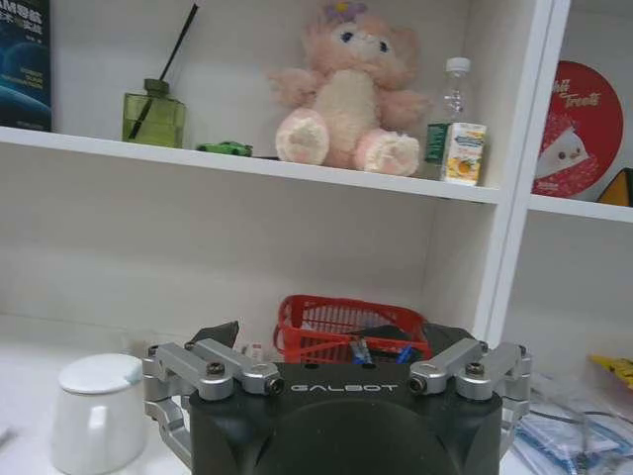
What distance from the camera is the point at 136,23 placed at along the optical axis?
0.664 meters

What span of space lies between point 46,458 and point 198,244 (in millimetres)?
391

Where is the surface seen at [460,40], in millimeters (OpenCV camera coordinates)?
(258, -345, 660)

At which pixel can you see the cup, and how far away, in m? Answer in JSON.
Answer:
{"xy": [100, 410], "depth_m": 0.381}

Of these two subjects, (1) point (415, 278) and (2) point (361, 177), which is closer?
(2) point (361, 177)

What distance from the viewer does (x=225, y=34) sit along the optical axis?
666 millimetres

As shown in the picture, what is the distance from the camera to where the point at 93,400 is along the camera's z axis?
0.383m

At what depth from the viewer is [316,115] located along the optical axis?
1.751 ft

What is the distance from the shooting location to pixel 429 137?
566 millimetres

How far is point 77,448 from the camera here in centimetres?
38.6

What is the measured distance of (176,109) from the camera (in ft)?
2.126

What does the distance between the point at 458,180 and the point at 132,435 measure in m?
0.491

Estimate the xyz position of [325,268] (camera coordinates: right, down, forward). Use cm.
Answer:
(2.8, 5.3, 72.8)

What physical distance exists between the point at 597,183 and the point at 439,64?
0.358 meters

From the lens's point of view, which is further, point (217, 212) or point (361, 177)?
point (217, 212)

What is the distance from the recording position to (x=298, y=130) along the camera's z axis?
1.577ft

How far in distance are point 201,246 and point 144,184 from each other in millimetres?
153

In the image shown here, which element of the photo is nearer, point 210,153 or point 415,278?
point 210,153
